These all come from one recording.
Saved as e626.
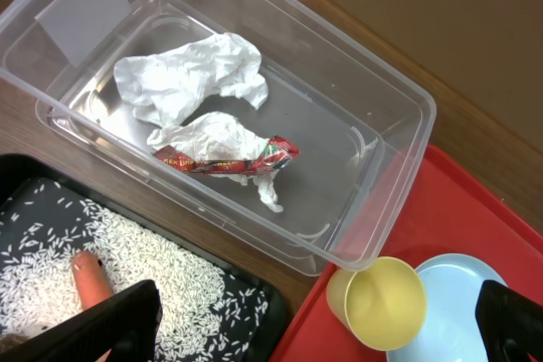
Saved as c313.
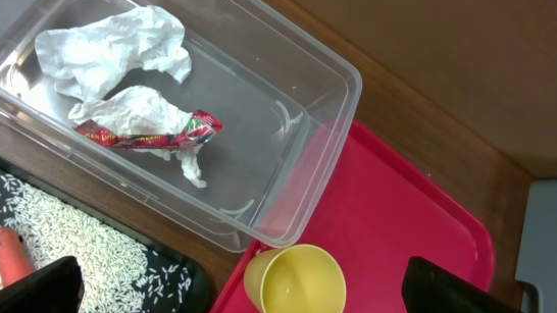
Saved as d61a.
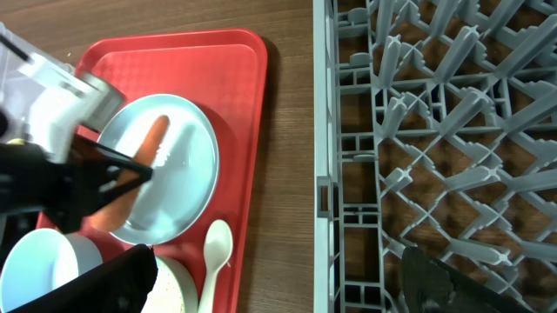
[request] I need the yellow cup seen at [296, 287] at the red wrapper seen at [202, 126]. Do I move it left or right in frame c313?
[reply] left
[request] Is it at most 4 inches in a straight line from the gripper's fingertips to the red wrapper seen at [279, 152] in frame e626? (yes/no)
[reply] no
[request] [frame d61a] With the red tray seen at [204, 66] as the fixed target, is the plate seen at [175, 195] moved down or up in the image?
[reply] up
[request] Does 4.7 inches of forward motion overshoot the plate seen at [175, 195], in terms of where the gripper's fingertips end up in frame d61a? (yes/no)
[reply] no
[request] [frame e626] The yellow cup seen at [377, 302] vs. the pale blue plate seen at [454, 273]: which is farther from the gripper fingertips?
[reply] pale blue plate
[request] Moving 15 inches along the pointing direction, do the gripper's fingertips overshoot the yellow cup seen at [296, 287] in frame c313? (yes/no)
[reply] yes
